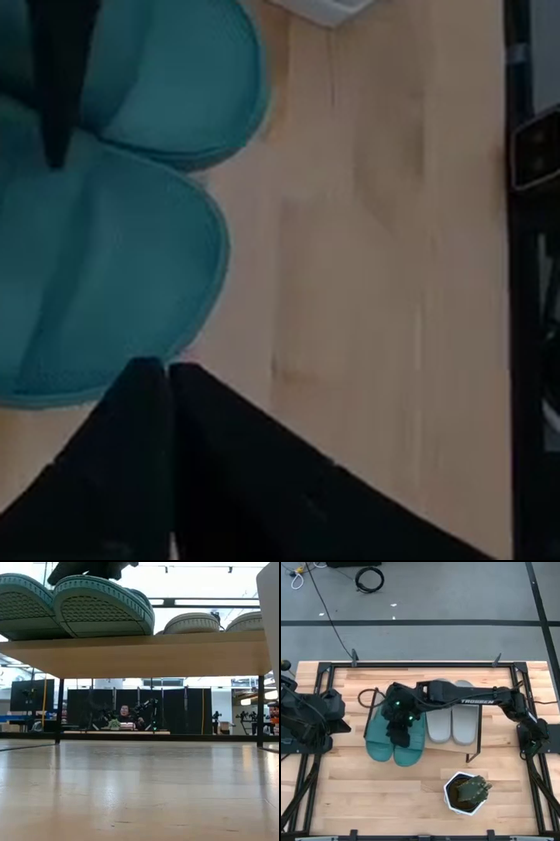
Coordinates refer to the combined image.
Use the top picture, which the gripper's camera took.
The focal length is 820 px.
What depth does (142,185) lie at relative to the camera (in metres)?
0.290

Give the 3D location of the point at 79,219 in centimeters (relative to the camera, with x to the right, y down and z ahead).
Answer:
(-6.8, -2.1, 27.3)

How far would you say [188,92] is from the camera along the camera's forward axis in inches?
11.92

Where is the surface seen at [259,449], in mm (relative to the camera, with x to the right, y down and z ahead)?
(-2, 16, 80)

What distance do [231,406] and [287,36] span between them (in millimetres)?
484

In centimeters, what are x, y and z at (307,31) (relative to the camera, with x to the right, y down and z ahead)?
(1.6, -16.2, 54.9)

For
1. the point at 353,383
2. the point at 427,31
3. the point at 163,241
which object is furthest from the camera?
the point at 427,31

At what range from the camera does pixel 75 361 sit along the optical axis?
10.46 inches

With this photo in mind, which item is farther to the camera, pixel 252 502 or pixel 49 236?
pixel 49 236

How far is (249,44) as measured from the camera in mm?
332

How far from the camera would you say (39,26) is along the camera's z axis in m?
0.221

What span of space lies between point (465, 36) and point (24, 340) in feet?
1.421

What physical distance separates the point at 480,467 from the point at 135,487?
47.8cm

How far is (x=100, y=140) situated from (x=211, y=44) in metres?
0.065

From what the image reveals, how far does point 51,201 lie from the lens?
0.271 metres

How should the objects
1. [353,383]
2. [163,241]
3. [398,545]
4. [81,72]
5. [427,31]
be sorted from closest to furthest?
[398,545] < [81,72] < [163,241] < [353,383] < [427,31]

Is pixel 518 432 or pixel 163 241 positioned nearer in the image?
pixel 163 241

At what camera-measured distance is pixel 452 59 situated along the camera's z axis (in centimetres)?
58.4

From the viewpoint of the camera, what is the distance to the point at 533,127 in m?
0.556

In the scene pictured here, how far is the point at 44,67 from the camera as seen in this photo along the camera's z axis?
9.18 inches

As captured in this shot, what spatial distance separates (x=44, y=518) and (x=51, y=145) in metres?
0.211

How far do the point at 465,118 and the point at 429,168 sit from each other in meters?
0.047

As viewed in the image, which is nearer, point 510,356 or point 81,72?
point 81,72
